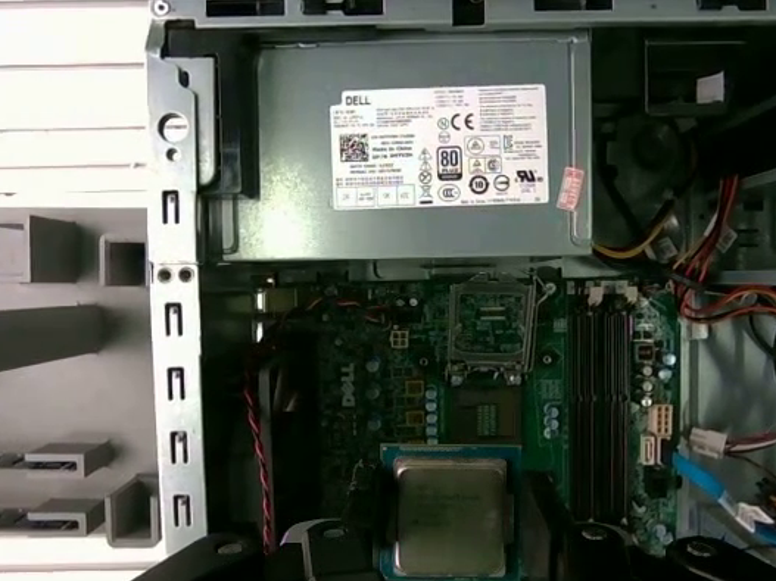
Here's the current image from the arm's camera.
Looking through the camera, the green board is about 355 mm away.
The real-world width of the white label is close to 43 mm.
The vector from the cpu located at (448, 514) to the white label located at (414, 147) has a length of 125 mm.
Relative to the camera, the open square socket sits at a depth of 353 mm.
